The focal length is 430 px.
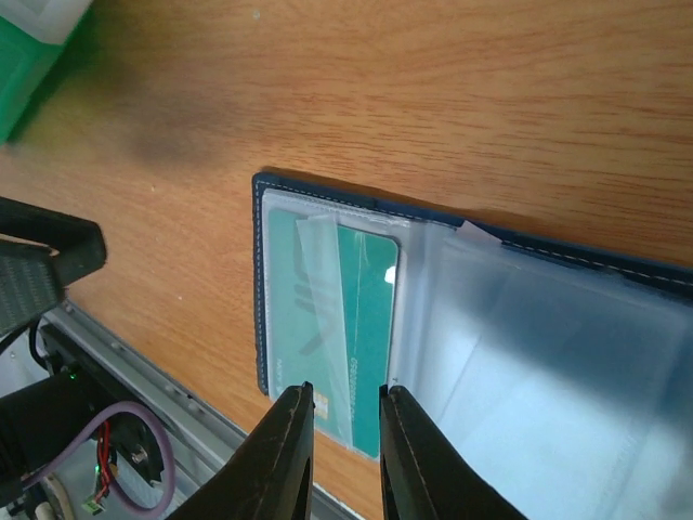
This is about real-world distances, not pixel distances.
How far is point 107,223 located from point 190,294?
92mm

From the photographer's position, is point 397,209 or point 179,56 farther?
point 179,56

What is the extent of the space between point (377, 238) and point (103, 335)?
0.30 metres

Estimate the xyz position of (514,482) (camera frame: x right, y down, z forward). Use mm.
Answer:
(46, 61, 113)

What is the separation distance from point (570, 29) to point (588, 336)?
6.7 cm

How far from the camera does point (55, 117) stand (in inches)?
10.91

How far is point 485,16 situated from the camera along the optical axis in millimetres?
101

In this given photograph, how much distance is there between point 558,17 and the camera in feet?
0.30

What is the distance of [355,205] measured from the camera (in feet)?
0.44

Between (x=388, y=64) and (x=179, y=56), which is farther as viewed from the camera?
(x=179, y=56)

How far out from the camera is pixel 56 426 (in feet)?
1.06

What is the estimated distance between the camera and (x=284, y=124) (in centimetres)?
15.1

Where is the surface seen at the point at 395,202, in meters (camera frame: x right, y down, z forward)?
(0.016, -0.017, 0.131)

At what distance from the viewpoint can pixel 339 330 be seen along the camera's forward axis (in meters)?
0.15

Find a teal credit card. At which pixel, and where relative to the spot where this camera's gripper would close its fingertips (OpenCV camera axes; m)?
(341, 326), offset (-0.001, -0.010, 0.053)

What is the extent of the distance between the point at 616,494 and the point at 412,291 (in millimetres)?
68

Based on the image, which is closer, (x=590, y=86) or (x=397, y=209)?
(x=590, y=86)

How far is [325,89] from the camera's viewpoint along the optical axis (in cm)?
13.6
